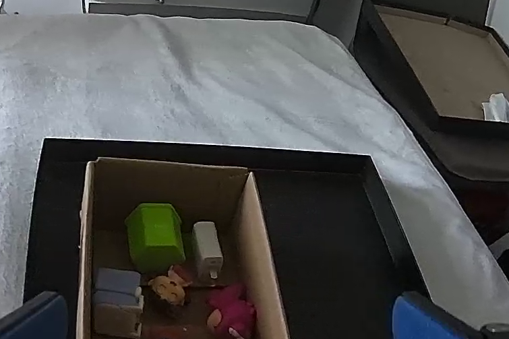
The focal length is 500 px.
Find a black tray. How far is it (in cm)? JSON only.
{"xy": [338, 260], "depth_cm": 52.5}
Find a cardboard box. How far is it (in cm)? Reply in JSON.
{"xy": [183, 280], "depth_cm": 43.4}
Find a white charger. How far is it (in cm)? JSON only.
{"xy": [205, 248], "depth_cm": 44.5}
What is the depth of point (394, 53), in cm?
88.0
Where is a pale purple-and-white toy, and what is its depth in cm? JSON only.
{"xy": [117, 302], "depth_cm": 37.7}
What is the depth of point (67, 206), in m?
0.493
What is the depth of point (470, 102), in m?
0.888
